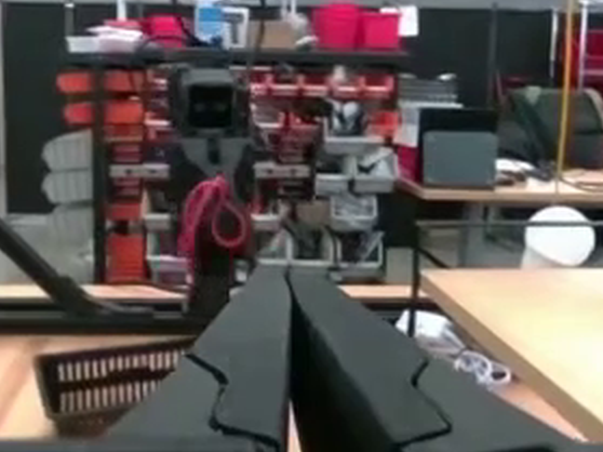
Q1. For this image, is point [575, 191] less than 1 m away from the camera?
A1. No.

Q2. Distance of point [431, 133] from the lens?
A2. 2.272 m.

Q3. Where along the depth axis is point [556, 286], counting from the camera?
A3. 0.471 m.

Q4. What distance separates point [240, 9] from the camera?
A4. 2.236 m.

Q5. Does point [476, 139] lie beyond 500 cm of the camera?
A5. No.

